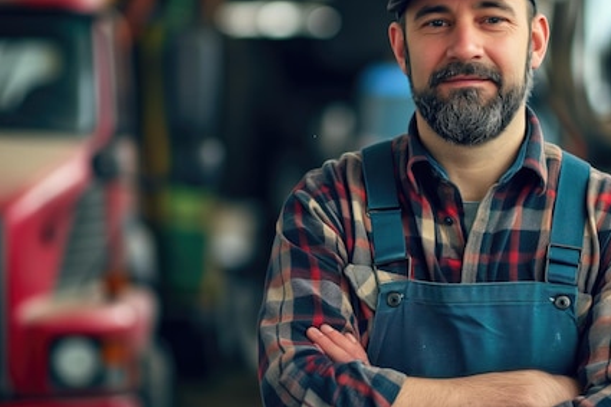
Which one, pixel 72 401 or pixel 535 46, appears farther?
pixel 72 401

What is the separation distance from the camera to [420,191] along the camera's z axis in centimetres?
196

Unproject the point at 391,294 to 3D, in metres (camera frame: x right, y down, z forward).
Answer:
(0.14, 0.14, 1.89)

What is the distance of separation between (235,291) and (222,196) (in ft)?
9.84

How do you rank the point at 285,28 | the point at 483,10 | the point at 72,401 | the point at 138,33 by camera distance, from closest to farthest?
the point at 483,10 → the point at 72,401 → the point at 138,33 → the point at 285,28

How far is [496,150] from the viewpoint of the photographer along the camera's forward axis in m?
1.93

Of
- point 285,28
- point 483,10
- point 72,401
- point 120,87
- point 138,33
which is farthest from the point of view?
point 285,28

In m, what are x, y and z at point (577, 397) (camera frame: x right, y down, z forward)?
(0.42, 0.30, 1.84)

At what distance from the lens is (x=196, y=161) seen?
27.9ft

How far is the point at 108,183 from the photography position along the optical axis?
5.56m

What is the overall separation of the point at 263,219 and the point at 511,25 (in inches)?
482

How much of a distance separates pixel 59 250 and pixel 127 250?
32.1 inches

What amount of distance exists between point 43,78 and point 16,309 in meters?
1.08

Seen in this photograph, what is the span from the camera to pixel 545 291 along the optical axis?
185 cm

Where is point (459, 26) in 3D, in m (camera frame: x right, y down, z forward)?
(0.23, -0.27, 1.82)

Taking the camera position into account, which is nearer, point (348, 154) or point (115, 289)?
point (348, 154)

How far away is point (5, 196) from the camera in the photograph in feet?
15.7

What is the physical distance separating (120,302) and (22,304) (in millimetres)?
422

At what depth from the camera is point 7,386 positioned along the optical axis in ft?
15.4

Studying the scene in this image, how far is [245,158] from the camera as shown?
14404 millimetres

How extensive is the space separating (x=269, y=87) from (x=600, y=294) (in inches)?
566

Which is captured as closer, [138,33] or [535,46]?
[535,46]

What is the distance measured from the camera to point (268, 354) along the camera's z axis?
196cm
